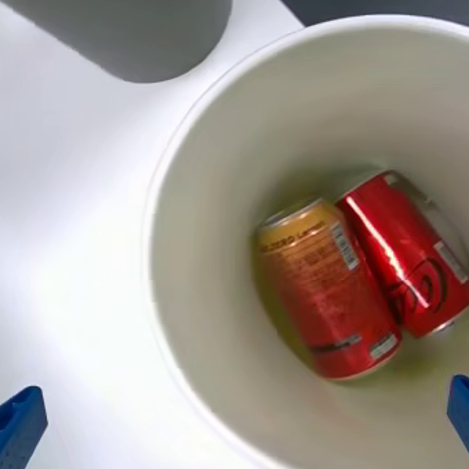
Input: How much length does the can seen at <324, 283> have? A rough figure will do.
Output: Approximately 120 mm.
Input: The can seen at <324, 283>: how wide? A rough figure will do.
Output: That'd be about 63 mm.
